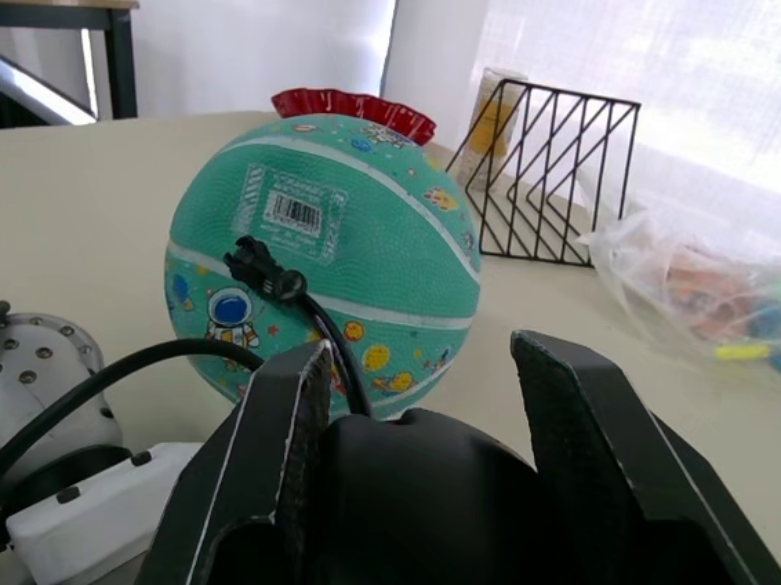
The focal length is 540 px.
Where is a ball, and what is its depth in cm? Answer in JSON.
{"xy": [348, 202], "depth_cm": 22.8}
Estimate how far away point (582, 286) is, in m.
0.526
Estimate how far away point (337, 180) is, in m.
0.232
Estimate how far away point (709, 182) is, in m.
0.712
